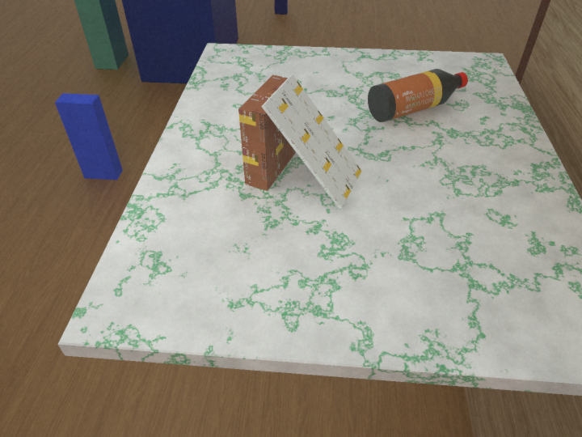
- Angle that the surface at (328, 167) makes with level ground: 49 deg
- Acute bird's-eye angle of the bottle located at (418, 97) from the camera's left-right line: 27 deg
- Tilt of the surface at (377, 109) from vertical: 0 deg
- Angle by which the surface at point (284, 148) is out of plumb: 0 deg
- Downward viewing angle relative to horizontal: 44 deg
